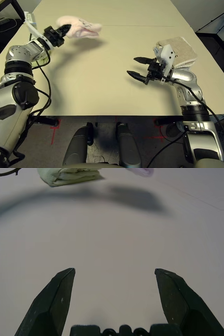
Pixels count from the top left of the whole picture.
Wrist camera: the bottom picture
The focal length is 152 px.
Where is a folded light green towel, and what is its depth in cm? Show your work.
Location: (69, 176)
Edge pixels: (40, 177), (98, 177)
Apparent span = 98 - 40 = 58 px
Real span ≈ 18.5 cm
Depth = focal length × real span / apparent span = 152 × 18.5 / 58 = 48.5 cm
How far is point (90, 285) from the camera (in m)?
0.209
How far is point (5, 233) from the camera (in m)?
0.271
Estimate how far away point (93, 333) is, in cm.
6.3
